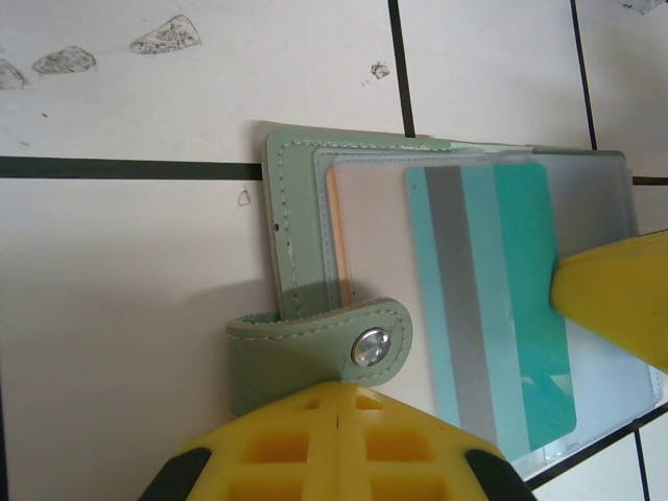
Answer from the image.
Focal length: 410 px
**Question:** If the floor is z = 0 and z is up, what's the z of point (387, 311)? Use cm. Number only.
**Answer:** 1.5

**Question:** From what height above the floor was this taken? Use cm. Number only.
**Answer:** 8.9

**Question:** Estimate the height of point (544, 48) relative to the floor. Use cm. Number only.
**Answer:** 0.0

